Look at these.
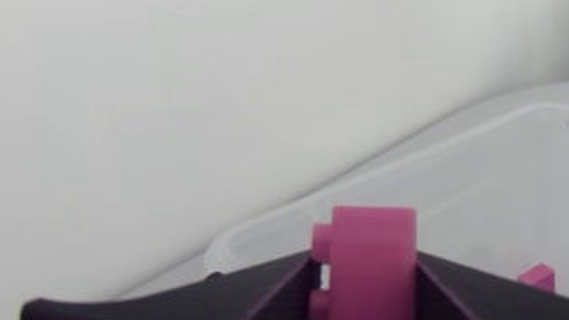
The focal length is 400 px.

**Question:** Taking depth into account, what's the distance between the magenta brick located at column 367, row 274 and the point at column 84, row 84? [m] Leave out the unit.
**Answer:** 0.430

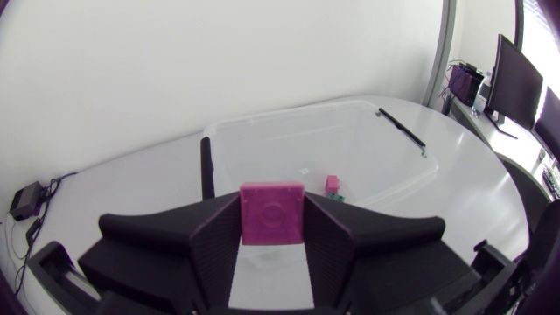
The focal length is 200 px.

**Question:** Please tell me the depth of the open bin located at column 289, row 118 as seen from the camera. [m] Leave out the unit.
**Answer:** 0.300

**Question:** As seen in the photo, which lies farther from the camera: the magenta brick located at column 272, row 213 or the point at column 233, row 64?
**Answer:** point at column 233, row 64

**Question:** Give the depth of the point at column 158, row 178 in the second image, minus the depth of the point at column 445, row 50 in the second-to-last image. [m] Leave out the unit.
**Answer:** -0.268

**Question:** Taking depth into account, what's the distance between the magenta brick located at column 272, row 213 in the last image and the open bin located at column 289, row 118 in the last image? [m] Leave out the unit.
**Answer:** 0.219

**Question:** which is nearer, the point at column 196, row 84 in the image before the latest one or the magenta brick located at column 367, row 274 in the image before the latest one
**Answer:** magenta brick located at column 367, row 274 in the image before the latest one

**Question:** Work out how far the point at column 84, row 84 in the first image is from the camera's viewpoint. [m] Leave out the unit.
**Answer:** 0.421

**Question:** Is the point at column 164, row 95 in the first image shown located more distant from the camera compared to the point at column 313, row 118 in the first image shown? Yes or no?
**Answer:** no

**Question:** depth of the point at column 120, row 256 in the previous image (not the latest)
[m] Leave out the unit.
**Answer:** 0.492

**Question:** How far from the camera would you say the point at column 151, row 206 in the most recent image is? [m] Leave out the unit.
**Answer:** 0.354

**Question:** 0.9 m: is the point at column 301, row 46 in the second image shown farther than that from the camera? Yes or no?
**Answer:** no

